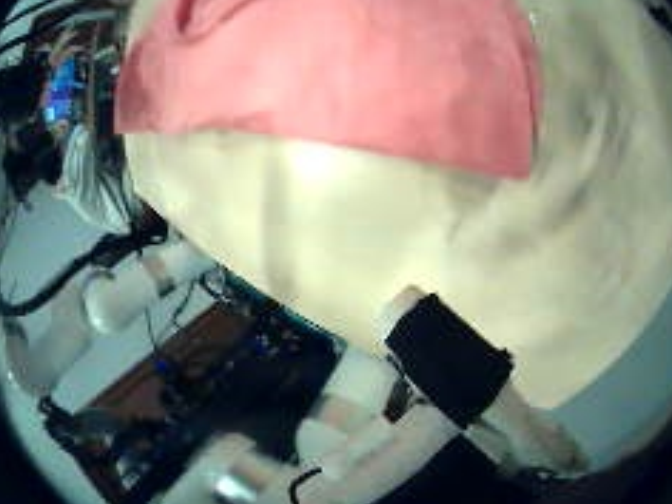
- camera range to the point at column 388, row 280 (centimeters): 23
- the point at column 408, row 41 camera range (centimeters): 10
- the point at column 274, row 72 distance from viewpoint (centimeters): 15
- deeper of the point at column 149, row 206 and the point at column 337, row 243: point at column 149, row 206
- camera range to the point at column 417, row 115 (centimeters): 13
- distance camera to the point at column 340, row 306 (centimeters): 29
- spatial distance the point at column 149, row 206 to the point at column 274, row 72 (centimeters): 155
